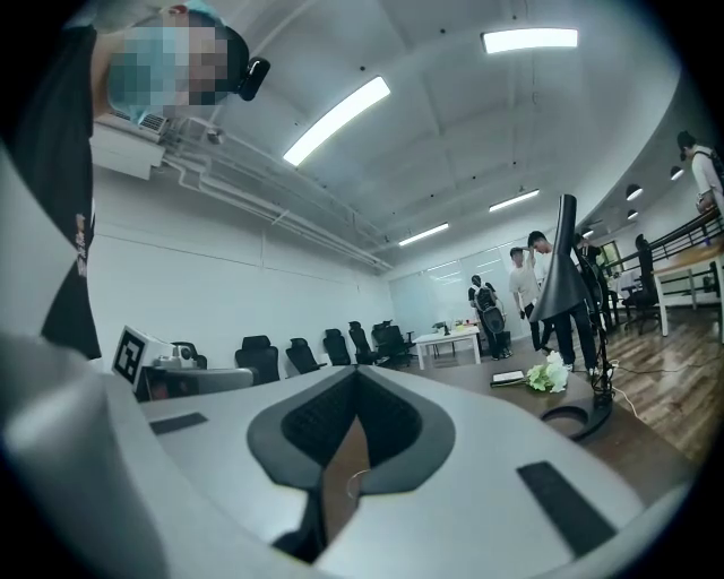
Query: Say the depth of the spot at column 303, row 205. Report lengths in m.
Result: About 3.17 m
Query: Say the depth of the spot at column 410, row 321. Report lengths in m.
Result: About 4.85 m
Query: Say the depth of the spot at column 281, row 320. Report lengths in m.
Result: About 2.40 m
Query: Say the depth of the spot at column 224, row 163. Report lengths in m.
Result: About 1.60 m
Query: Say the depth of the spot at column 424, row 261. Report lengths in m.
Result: About 4.83 m
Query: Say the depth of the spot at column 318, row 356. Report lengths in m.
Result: About 2.75 m
